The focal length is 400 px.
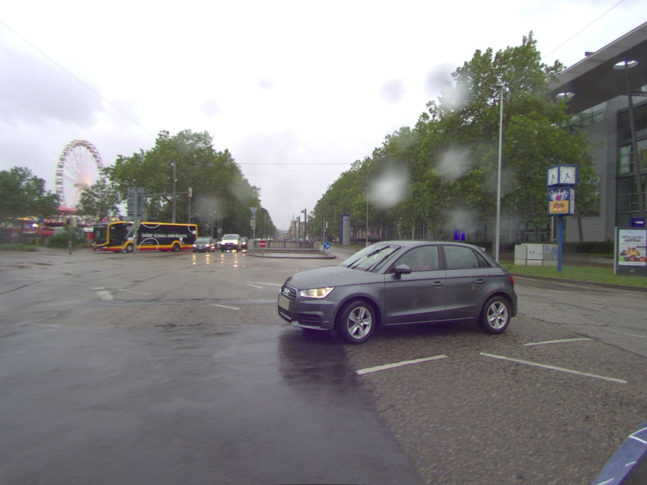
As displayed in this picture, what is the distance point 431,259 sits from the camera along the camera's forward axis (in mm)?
6292

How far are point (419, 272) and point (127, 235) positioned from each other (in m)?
41.9

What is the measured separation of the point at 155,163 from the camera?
176 feet

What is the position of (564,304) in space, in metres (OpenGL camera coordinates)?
(5.75, -1.43, -9.67)

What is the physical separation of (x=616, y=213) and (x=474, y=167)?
26.8m

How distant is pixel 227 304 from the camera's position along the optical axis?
316 inches

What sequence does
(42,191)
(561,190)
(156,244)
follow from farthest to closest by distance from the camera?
(42,191) → (156,244) → (561,190)

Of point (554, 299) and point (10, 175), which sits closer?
point (554, 299)

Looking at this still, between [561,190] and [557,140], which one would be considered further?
[557,140]

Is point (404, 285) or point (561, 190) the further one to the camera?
point (561, 190)

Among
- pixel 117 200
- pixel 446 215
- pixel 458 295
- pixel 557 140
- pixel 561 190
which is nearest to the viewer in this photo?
pixel 458 295

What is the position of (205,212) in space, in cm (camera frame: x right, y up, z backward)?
(-2147, 525, -7255)

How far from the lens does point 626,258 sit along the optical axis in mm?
19872

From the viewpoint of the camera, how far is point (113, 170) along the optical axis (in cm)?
5504

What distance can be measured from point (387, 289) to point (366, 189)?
64.3m

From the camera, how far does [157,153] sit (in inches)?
2341

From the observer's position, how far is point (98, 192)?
48558mm

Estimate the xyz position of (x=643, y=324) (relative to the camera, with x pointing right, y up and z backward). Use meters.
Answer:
(5.98, -1.47, -7.57)

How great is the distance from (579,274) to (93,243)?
1632 inches

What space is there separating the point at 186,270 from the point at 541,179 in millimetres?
26514

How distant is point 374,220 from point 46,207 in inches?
1855

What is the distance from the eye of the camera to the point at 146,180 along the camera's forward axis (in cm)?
5111

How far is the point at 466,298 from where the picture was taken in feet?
19.8
